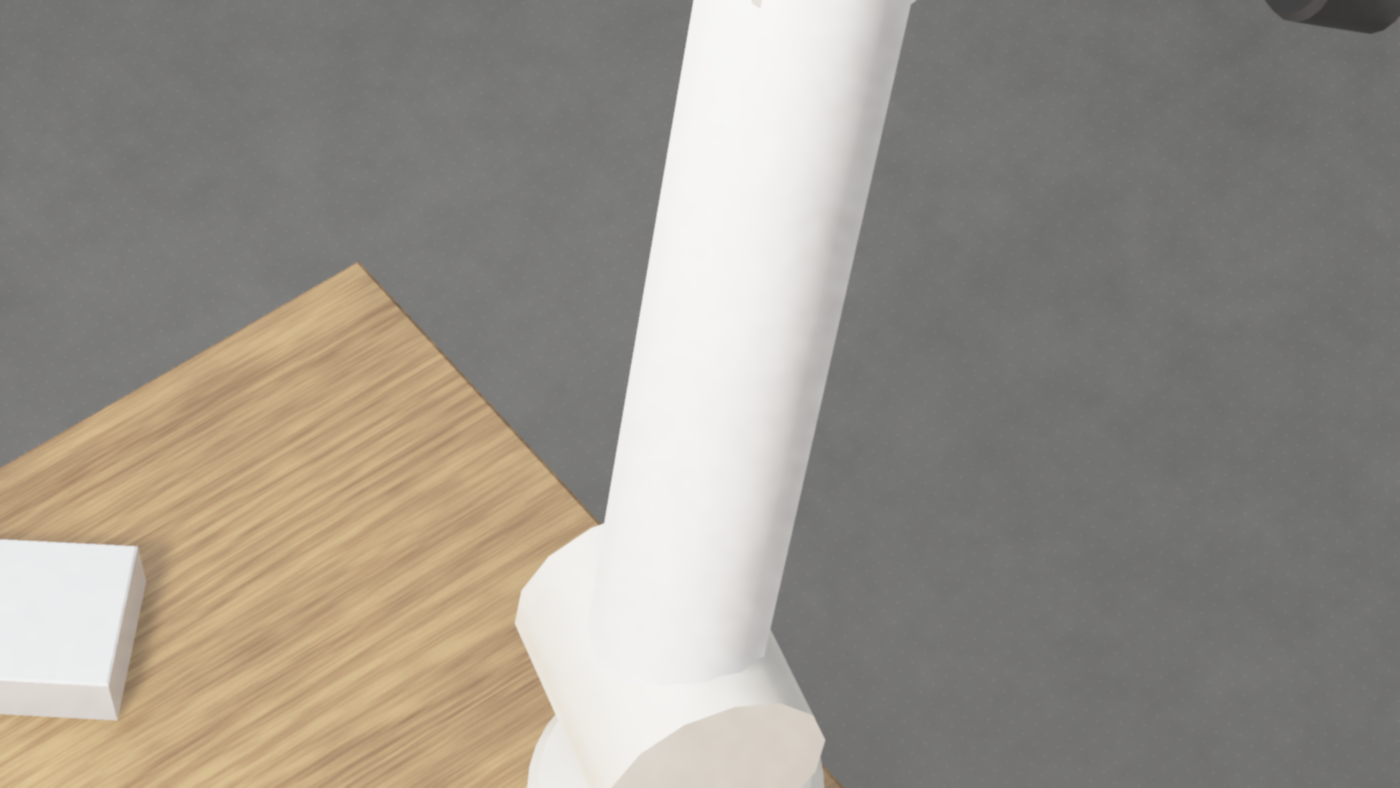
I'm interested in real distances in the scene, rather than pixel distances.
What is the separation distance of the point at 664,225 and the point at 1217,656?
3.845 feet

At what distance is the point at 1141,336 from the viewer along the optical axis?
96.19 inches

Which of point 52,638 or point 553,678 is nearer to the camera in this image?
point 553,678

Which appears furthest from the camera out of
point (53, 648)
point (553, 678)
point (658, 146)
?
point (658, 146)

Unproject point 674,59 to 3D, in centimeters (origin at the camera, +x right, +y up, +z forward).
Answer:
(-1.6, 21.2, 259.4)

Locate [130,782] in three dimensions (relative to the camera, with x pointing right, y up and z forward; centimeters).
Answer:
(-20.2, -13.8, 145.3)

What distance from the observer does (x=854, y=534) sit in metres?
2.36

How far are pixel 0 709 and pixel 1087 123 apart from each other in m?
1.22

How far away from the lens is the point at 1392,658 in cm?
229.5

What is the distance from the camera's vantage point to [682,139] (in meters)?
1.16

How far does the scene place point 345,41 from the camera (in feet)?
8.57

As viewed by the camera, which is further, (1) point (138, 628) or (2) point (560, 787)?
(1) point (138, 628)

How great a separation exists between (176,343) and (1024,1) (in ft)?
1.92

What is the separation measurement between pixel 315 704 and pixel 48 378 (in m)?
1.02

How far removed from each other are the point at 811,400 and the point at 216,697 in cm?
33.9

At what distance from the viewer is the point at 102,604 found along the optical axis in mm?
1472

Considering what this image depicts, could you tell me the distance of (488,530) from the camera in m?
1.52

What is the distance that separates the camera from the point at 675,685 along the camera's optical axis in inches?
51.68

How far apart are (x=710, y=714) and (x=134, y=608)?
0.28 meters

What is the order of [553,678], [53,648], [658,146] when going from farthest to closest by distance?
[658,146] > [53,648] > [553,678]

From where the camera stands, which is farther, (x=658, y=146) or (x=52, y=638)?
(x=658, y=146)

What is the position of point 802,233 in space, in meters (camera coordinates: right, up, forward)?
(0.029, 0.045, 1.158)

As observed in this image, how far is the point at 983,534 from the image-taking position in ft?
7.74
